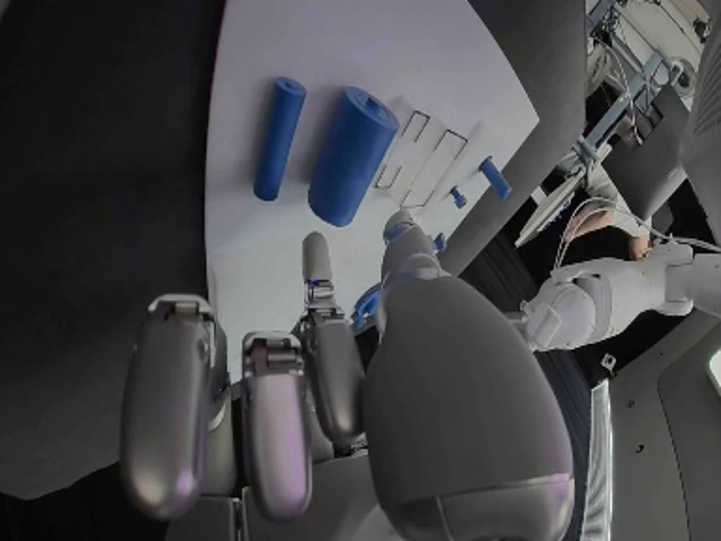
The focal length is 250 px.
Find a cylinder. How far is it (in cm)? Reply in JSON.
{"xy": [359, 134], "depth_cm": 11.2}
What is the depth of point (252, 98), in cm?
9.2
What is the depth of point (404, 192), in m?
0.201
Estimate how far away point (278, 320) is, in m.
0.263
